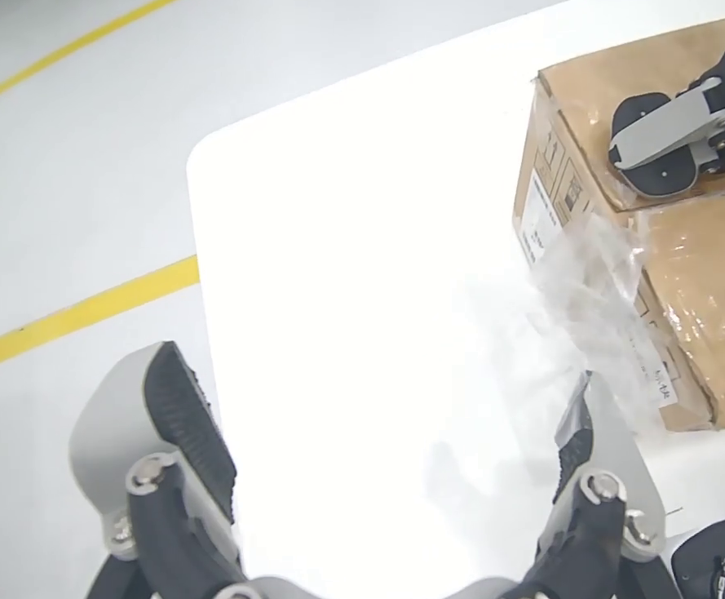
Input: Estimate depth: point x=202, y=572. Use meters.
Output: 0.062 meters
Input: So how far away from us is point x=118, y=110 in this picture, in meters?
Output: 1.662 meters
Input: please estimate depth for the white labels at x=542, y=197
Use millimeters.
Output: 305 millimeters
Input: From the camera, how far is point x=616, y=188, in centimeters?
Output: 22.3 centimeters
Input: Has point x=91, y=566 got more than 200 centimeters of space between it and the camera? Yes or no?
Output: No
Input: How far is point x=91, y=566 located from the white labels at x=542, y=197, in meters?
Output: 1.351 meters
